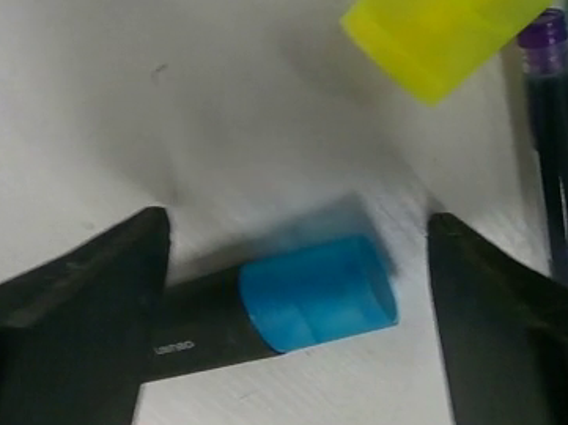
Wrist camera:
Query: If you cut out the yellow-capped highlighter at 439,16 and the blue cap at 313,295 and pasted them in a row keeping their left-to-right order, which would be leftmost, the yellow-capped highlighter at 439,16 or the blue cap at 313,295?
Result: the blue cap
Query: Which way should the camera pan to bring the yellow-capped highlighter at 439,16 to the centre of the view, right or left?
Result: right
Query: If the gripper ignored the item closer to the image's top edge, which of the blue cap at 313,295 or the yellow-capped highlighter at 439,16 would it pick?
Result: the blue cap
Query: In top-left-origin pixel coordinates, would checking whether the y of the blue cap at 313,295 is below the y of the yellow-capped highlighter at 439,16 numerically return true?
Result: no
